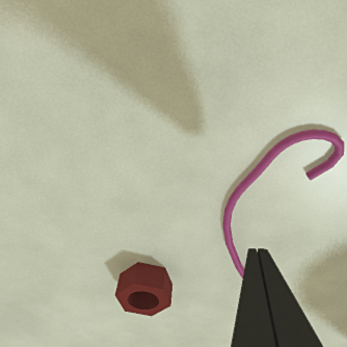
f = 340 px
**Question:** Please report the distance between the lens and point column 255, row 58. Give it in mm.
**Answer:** 113 mm

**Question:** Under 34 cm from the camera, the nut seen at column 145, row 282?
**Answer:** Yes

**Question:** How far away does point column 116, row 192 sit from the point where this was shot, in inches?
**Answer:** 6.0 in

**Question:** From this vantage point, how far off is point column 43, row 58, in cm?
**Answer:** 11.9 cm

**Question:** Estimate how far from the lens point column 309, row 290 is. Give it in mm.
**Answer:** 186 mm

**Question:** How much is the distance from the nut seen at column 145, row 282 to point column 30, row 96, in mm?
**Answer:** 101 mm

